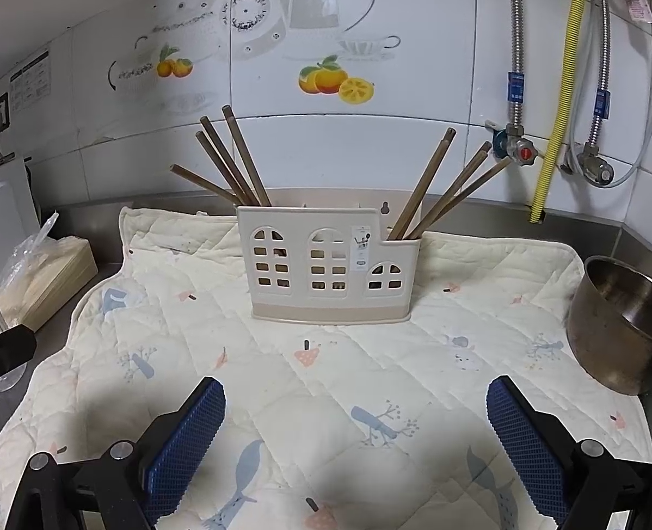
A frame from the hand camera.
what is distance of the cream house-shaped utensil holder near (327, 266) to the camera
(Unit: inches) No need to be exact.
roughly 14 in
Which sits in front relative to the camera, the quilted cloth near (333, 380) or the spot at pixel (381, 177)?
the quilted cloth near (333, 380)
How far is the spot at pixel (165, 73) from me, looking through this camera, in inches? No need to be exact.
roughly 16 in
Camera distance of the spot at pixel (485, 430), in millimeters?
roughly 247 mm
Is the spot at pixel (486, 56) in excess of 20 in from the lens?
no
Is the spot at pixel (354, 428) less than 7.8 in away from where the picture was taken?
no
